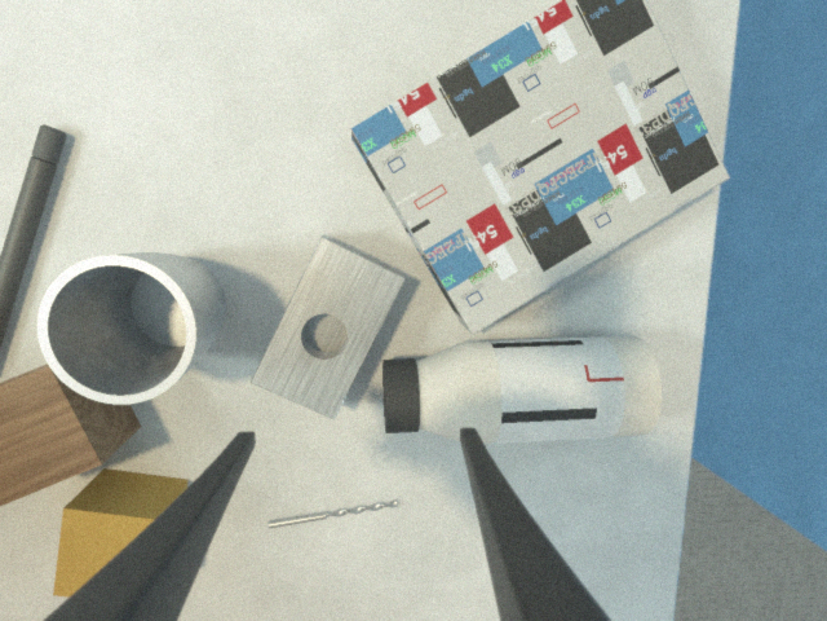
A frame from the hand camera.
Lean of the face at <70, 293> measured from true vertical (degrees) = 0
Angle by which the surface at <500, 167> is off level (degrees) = 0
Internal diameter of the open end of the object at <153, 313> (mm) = 41
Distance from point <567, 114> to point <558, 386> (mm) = 103
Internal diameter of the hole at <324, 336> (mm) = 18
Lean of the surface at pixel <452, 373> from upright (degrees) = 44
